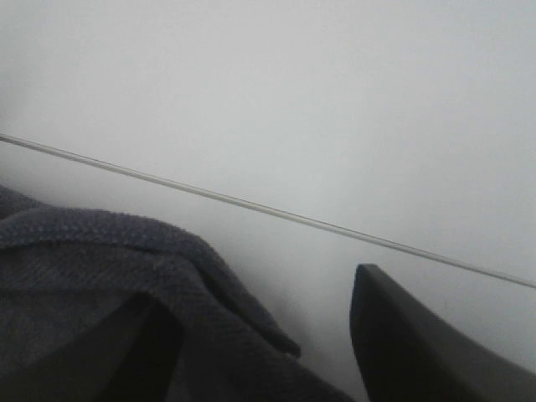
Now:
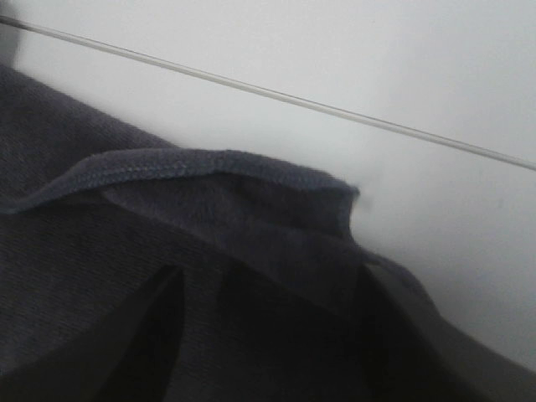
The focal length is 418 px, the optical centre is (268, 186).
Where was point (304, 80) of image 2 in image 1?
[263, 188]
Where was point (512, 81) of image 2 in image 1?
[447, 188]
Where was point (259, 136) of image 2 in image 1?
[220, 240]
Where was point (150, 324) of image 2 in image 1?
on the gripper
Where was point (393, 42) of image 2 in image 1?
[341, 154]
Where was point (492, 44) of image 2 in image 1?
[427, 156]
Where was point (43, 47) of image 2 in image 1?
[17, 159]
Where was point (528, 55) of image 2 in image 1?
[459, 165]
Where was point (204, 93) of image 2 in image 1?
[170, 200]
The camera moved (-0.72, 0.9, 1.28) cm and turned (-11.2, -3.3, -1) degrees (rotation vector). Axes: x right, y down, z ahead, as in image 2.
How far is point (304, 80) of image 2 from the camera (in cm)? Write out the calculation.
Same point in image 1: (263, 188)
Lens distortion: small
With the camera's turn undone = (263, 188) rotated by (11.2, 3.3, 1) degrees = (288, 105)
Shift in y = 105 - 80 = 25 px
Pixels from centre = 105 - 186 = -81 px
Depth = (focal length * move down - pixels from centre * move ahead) / shift = (418 * 0.9 - (-81) * 1.28) / 25 = (376.2 - (-103.68)) / 25 = 479.88 / 25 = 19.2 cm
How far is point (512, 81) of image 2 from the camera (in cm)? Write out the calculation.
Same point in image 1: (447, 188)
Lens distortion: small
With the camera's turn undone = (447, 188) rotated by (11.2, 3.3, 1) degrees = (481, 108)
Shift in x = 481 - 512 = -31 px
Pixels from centre = 481 - 268 = 213 px
Depth = (focal length * move right - pixels from centre * move ahead) / shift = (418 * (-0.72) - 213 * 1.28) / (-31) = (-300.96 - 272.64) / (-31) = -573.6 / (-31) = 18.5 cm
